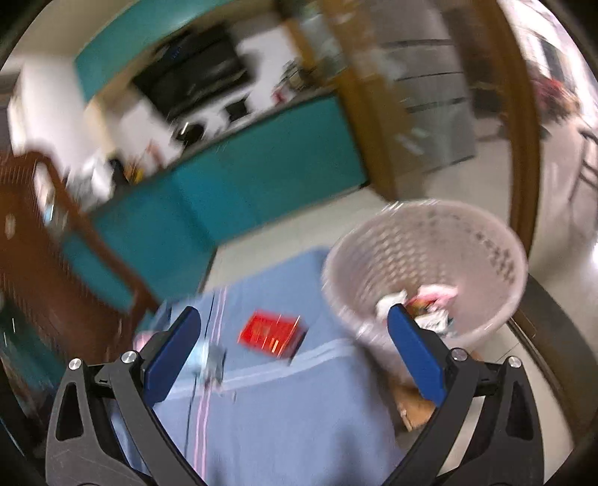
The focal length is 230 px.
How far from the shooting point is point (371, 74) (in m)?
0.765

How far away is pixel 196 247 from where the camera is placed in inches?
58.12

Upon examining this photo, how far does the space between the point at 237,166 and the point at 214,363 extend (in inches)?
55.97

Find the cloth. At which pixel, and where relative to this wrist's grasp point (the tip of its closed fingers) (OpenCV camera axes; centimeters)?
(280, 429), offset (-1.8, 16.6, 6.4)

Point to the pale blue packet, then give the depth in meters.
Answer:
(209, 359), 0.282 meters

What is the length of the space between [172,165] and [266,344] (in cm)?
158.0

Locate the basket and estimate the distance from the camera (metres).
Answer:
(429, 239), 0.354 metres

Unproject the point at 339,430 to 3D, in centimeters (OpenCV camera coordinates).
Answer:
(4.3, 18.5, 17.2)

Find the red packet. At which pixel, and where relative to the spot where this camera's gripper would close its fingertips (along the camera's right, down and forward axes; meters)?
(272, 332), offset (-0.033, 0.081, 0.164)

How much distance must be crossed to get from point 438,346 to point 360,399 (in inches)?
6.93

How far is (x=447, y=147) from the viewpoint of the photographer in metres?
0.562

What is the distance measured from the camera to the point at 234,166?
4.861ft

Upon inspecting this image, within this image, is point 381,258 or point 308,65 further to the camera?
point 308,65

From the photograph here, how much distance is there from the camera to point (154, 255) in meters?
1.011

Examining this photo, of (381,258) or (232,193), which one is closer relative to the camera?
(381,258)

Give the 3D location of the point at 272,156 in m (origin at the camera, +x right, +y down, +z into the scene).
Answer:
(-0.163, -0.596, 1.474)

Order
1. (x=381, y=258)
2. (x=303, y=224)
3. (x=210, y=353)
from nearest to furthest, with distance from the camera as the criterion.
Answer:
(x=210, y=353) < (x=381, y=258) < (x=303, y=224)

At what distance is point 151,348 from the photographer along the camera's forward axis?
6.8 centimetres

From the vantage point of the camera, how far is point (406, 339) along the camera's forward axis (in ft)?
0.282

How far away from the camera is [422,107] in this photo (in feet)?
1.893

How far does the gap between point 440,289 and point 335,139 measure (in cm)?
136.2
